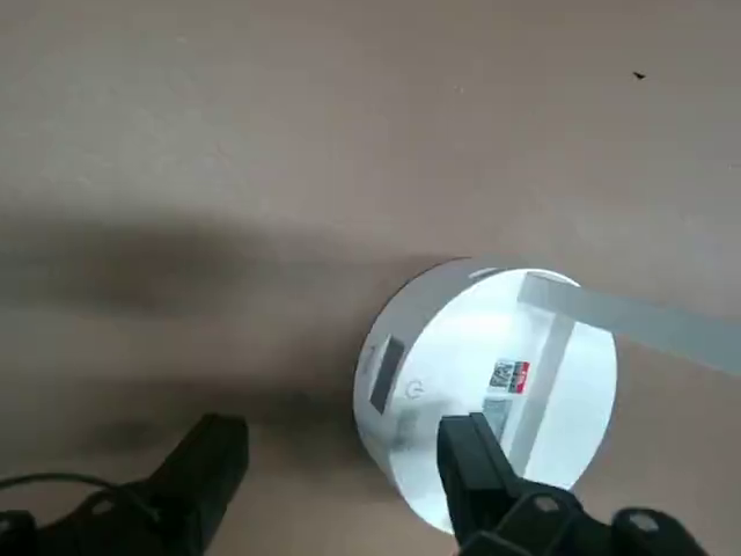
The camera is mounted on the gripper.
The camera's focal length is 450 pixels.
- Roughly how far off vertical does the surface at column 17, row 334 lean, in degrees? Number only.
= 90
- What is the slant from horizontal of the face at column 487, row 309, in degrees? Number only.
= 2
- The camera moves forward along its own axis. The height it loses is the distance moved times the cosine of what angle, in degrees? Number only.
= 23
